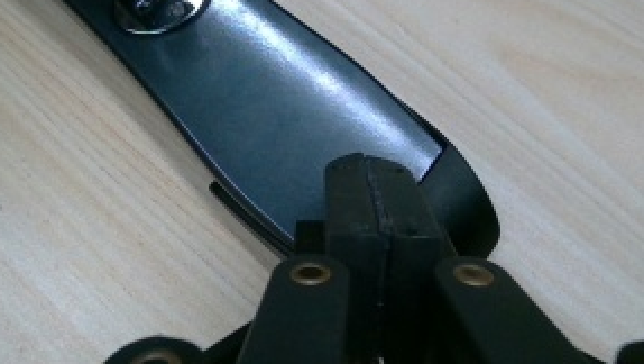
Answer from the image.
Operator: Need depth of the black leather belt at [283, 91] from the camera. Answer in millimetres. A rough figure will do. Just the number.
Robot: 121
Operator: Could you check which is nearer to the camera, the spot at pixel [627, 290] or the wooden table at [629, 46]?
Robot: spot at pixel [627, 290]
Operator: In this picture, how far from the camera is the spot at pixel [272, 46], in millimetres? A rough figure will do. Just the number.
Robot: 125
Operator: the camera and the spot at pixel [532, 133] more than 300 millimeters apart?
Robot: No.
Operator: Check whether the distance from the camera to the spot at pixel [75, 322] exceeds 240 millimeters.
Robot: No.
